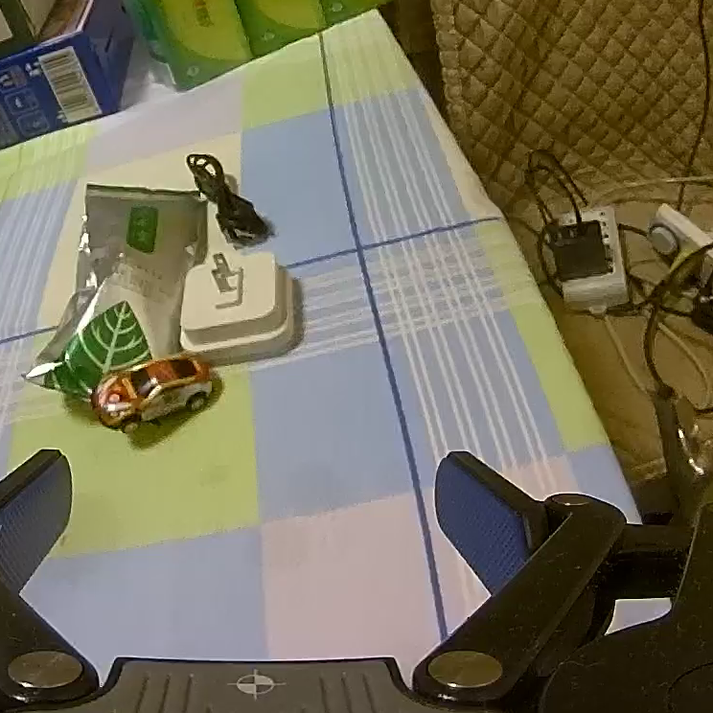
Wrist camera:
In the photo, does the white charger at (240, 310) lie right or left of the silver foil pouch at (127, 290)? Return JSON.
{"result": "right"}
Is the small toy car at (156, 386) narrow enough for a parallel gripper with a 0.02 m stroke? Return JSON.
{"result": false}
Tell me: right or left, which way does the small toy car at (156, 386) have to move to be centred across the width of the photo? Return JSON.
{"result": "right"}
